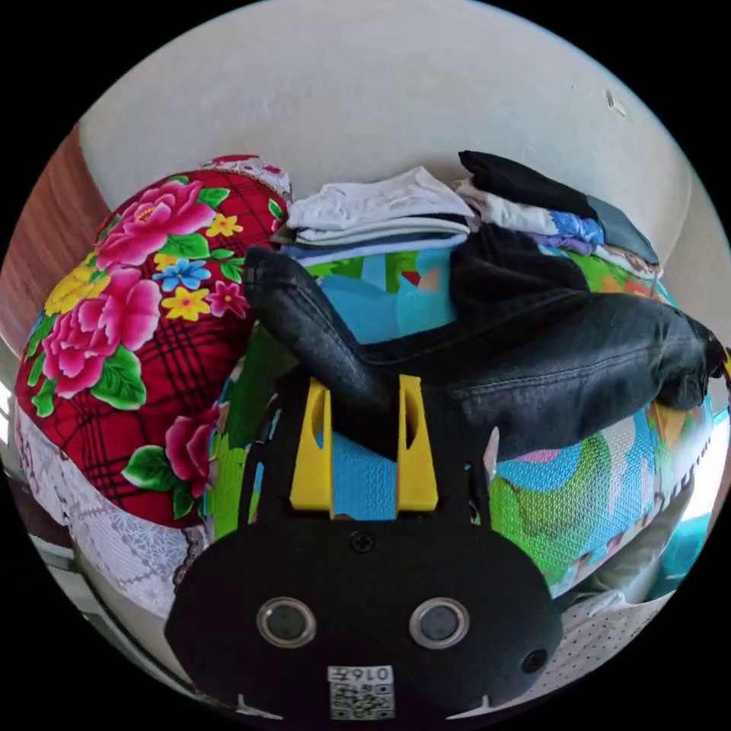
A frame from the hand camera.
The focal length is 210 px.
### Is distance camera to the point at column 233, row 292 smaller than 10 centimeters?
no

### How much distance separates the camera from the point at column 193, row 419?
20.2 centimeters

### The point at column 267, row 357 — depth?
30.9 centimeters

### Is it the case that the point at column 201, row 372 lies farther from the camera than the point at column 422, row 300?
no

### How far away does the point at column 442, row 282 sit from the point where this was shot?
35.4 centimeters

